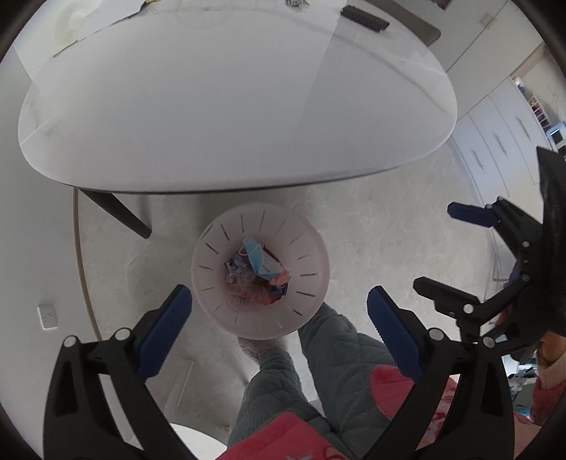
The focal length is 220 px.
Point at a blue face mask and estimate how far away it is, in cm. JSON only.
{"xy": [266, 267], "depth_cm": 53.3}
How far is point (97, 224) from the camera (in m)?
0.808
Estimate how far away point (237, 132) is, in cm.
18.7
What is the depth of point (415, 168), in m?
1.200
